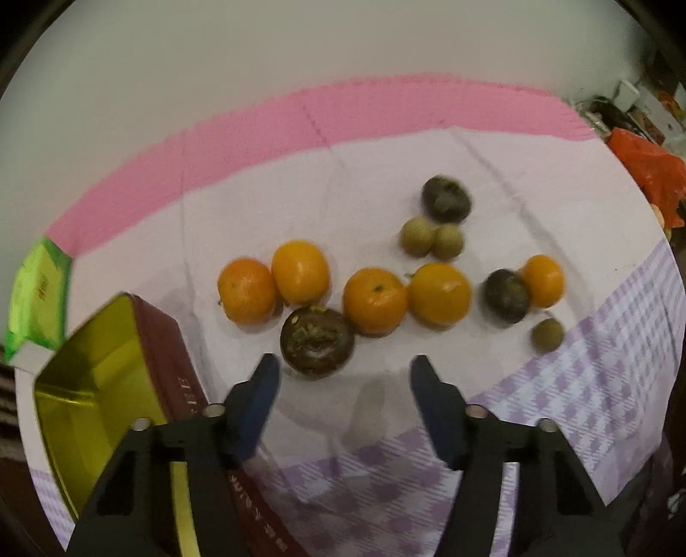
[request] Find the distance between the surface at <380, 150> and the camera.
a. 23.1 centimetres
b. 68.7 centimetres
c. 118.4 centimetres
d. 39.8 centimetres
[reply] a. 23.1 centimetres
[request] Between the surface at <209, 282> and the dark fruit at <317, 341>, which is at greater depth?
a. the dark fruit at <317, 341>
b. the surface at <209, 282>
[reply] b. the surface at <209, 282>
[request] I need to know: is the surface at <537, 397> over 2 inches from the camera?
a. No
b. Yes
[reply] b. Yes
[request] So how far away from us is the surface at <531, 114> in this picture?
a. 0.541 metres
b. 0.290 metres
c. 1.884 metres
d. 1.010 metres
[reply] b. 0.290 metres
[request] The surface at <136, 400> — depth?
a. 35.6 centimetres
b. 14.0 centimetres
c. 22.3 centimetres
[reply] b. 14.0 centimetres
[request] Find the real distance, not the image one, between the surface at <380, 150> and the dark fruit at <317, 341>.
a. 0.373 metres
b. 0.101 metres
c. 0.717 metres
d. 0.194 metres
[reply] d. 0.194 metres
